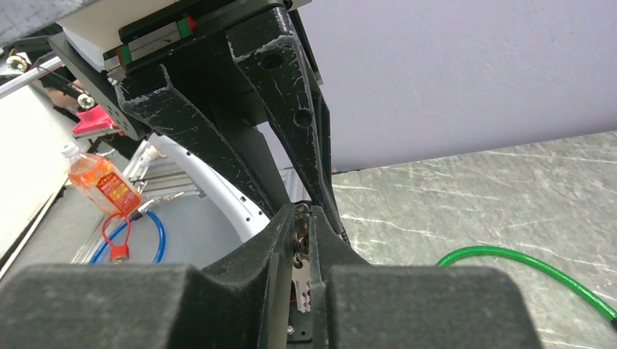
Need depth of the spot at pixel [113, 129] from the camera. Report lengths in inches.
=> Measured from the camera, the spot at pixel [113, 129] is 46 in away.
From this vantage point, how far off is the spot at pixel [32, 162], in inches?
=> The spot at pixel [32, 162] has a depth from the camera of 94 in.
Now determine: the spot at pixel [46, 215] or the spot at pixel [503, 118], which is farther from the camera?
=> Depth comparison of the spot at pixel [46, 215] and the spot at pixel [503, 118]: the farther is the spot at pixel [46, 215].
Checking: how far is the spot at pixel [401, 155] from my camera right now, in inches?
=> The spot at pixel [401, 155] lies at roughly 28 in from the camera.
More than 40 in between the camera and the spot at pixel [580, 204]? Reply YES or NO.
=> NO.
Work out how far the spot at pixel [113, 129] is from the spot at pixel [458, 179]. Report lengths in inches.
=> Measured in 3D, the distance from the spot at pixel [113, 129] to the spot at pixel [458, 179] is 46 in.
